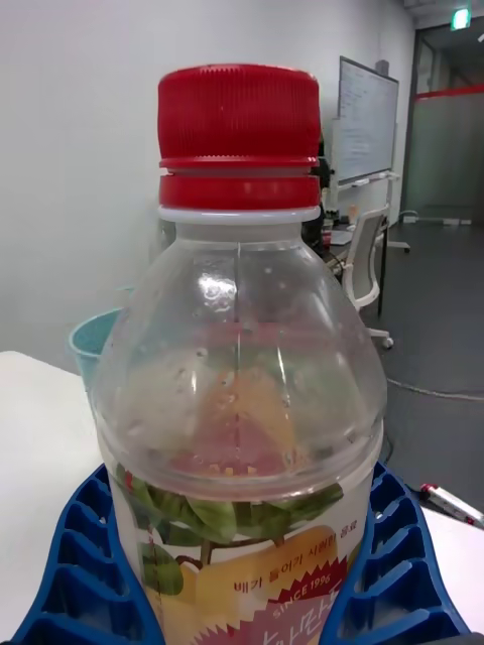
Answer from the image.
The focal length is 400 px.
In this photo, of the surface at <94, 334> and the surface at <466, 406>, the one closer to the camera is the surface at <94, 334>.
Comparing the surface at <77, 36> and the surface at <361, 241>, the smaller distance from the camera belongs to the surface at <77, 36>.
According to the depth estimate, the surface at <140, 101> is 1.82 m from the camera.
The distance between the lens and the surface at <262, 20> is 2.50 m.
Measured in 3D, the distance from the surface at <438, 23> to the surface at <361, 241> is 5.00 m.
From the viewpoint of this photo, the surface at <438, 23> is 5.15 m away.
